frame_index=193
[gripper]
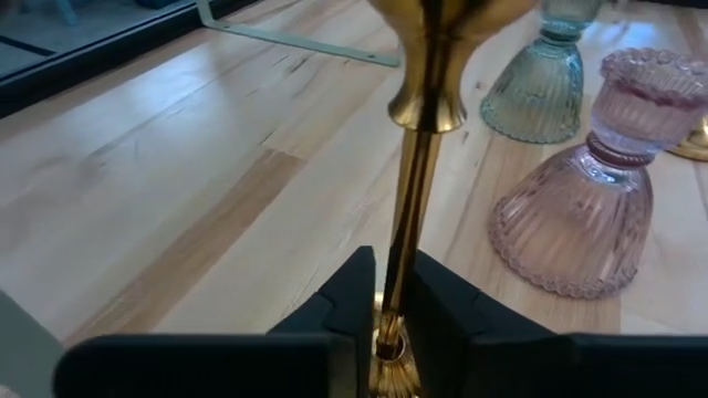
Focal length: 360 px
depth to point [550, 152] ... 9.5 inches
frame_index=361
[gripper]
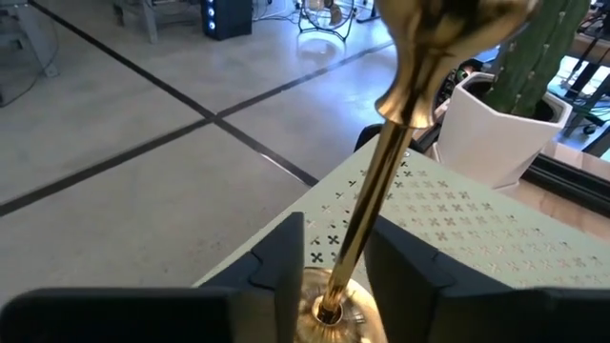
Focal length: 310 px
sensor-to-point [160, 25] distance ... 138.7 inches
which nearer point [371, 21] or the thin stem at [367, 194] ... the thin stem at [367, 194]
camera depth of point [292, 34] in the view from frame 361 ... 144.6 inches
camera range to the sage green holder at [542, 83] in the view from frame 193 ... 9.4 inches
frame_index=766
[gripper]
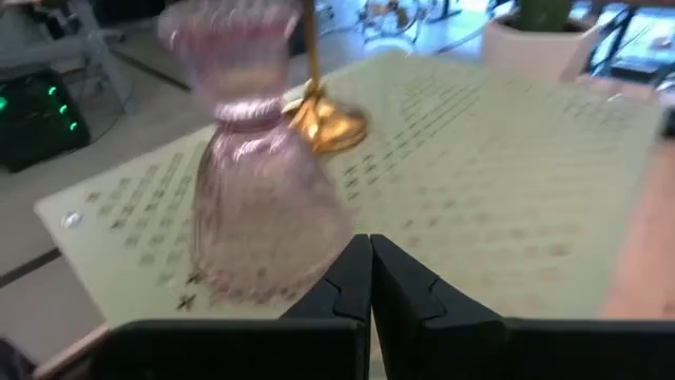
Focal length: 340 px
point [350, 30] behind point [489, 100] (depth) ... 148.5 inches
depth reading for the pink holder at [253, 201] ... 5.4 inches
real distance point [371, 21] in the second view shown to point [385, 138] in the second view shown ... 193.6 inches
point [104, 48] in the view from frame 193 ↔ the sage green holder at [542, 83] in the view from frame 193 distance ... 14.8 inches
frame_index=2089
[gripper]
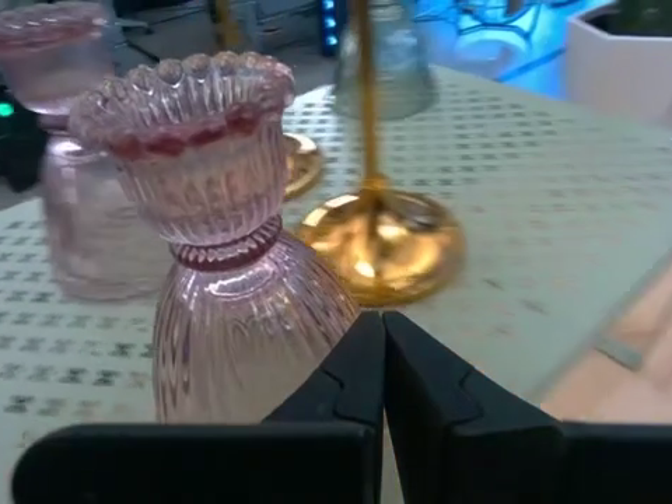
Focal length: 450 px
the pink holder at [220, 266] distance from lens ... 4.6 inches
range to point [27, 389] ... 5.9 inches
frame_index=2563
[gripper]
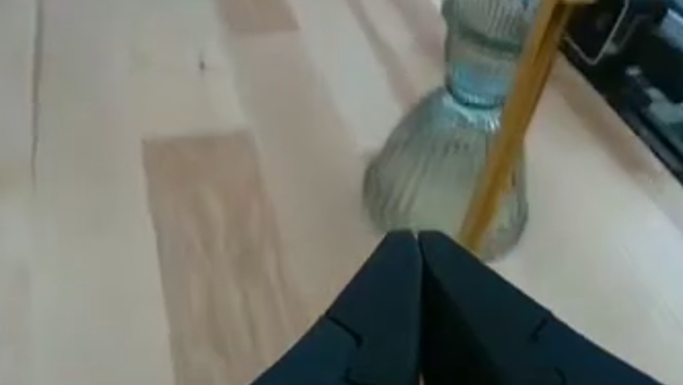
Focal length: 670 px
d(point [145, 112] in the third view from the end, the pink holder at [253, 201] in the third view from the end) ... 122.8 inches
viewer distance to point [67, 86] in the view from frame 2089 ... 5.7 inches
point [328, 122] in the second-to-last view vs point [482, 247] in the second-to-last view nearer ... point [482, 247] in the second-to-last view
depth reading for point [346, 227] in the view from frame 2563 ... 10.9 inches
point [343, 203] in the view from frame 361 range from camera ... 8.2 inches
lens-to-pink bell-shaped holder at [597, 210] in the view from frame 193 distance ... 5.9 inches
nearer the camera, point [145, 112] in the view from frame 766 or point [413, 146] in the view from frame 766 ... point [413, 146] in the view from frame 766
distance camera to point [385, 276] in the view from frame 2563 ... 3.4 inches
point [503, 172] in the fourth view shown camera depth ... 8.6 inches
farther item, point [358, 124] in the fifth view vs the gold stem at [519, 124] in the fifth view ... point [358, 124] in the fifth view
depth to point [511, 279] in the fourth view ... 6.4 inches
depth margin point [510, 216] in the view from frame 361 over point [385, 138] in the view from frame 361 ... 5.8 inches
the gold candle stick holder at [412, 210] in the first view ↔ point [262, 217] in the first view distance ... 5.5 inches
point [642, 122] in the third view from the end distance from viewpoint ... 8.7 inches
